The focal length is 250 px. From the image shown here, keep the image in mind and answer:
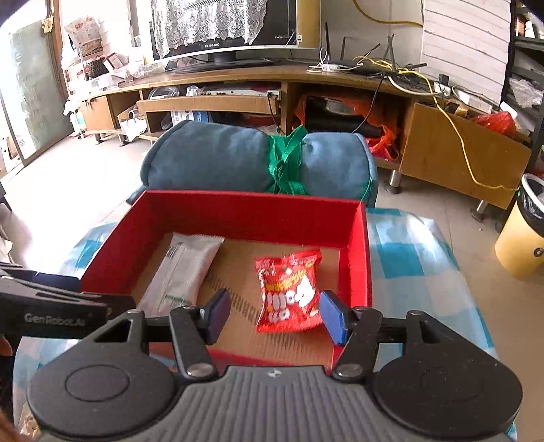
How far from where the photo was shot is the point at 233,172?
0.339m

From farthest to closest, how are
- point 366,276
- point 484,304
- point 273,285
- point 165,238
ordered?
1. point 484,304
2. point 165,238
3. point 273,285
4. point 366,276

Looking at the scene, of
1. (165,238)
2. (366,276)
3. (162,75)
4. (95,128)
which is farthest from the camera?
(95,128)

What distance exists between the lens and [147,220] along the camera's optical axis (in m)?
0.311

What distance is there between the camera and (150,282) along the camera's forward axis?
28.4 centimetres

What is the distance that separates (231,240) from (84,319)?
22.9 cm

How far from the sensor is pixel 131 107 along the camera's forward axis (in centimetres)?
111.6

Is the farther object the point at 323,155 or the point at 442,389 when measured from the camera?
the point at 323,155

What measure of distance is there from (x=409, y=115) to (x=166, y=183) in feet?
2.235

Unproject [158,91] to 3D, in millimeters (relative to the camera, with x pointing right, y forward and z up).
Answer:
(-500, 878, 627)

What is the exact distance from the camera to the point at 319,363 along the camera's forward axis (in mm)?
208

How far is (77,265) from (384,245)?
450 millimetres

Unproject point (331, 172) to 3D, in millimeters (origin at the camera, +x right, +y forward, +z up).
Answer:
(82, 350, 92)

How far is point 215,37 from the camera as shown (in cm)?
78.3

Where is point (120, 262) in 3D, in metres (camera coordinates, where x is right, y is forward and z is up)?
(-0.186, 0.264, -0.031)

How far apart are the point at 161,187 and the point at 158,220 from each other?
1.82 inches

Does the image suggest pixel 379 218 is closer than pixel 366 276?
No

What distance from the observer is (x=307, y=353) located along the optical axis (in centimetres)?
21.6

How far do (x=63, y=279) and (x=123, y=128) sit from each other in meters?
1.258

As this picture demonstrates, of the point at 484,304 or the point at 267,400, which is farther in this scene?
the point at 484,304

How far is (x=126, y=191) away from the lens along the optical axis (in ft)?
3.042

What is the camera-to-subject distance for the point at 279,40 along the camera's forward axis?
0.734 meters

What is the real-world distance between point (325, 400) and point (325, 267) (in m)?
0.246
